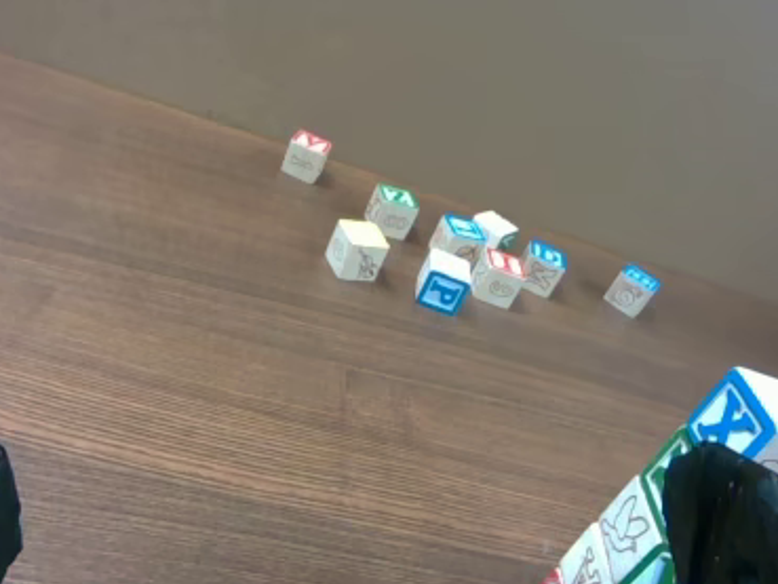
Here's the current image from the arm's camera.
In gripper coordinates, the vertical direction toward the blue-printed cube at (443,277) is down.
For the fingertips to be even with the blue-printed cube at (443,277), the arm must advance 339 mm.
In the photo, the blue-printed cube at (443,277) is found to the right of the gripper.
